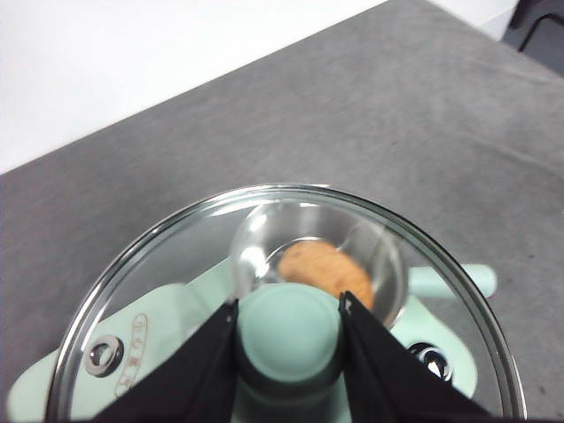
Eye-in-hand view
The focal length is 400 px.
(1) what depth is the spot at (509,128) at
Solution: 64.9cm
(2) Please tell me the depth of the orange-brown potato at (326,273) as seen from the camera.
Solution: 17.5cm
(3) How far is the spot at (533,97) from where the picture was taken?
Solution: 69.6cm
